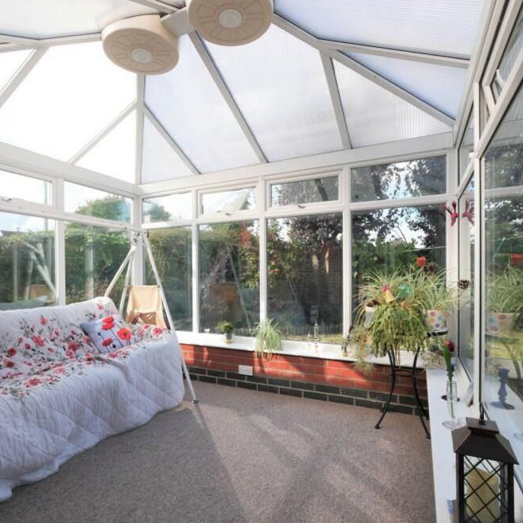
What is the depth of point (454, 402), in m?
1.511
